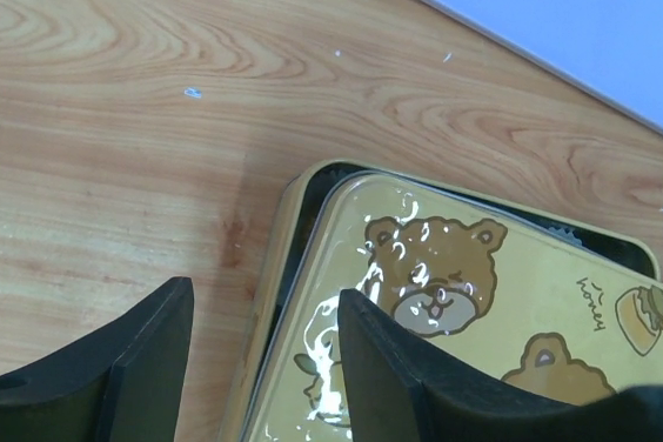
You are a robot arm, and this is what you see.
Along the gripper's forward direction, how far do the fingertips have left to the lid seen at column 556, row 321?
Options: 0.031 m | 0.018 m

0.031 m

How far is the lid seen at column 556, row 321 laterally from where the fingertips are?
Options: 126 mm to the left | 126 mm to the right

126 mm to the right

